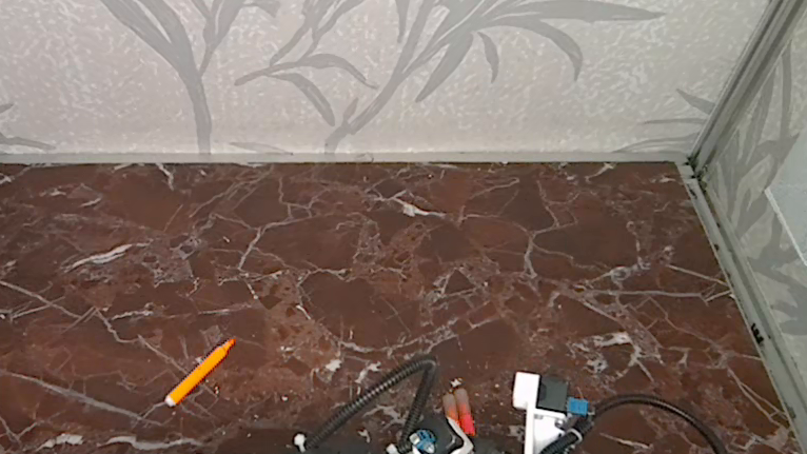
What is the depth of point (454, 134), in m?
1.25
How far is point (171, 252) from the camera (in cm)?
112.1
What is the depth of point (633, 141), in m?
1.27
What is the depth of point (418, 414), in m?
0.61
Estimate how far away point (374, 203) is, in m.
1.19
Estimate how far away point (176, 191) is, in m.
1.21
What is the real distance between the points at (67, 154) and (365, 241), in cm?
51.6
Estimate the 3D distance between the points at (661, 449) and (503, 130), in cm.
54.1
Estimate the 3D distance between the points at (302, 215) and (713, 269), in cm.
59.9
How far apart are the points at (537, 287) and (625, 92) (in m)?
0.35
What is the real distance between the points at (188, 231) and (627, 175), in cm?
69.6
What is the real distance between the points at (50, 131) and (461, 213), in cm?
66.1
